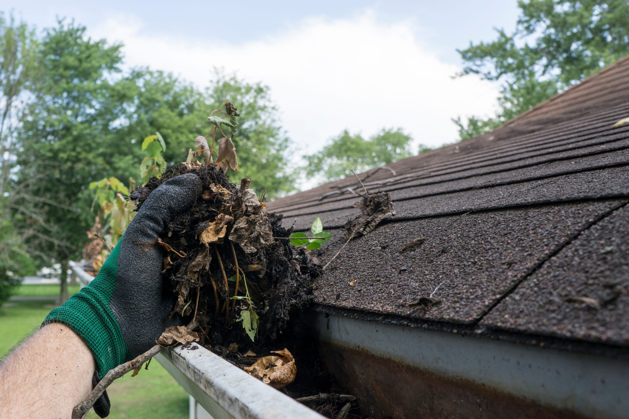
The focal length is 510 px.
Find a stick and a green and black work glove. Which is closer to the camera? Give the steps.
Stick: at (108, 382), depth ≈ 39.6 cm
Green and black work glove: at (129, 285), depth ≈ 44.0 cm
Comparison: 39.6 < 44.0
Closer: stick
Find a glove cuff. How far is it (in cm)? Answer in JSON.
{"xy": [93, 326], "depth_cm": 42.9}
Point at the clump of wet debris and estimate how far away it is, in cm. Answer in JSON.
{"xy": [231, 263], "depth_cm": 43.7}
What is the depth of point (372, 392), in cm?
36.4
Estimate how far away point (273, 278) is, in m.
0.44
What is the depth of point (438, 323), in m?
0.30
